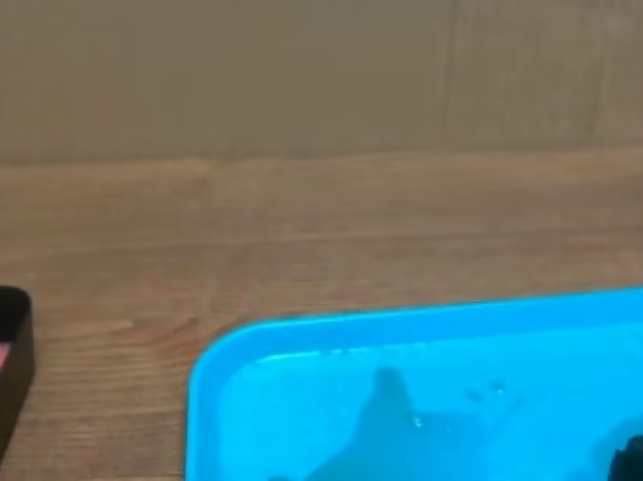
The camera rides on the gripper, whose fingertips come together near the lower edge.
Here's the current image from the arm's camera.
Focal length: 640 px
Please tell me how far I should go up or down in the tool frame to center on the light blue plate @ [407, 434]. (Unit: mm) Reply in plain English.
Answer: The up/down move of the end effector in its own frame that lines it up with the light blue plate @ [407, 434] is 151 millimetres down.
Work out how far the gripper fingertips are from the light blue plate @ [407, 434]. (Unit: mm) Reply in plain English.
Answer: The light blue plate is located 232 millimetres from the end effector's fingertips.
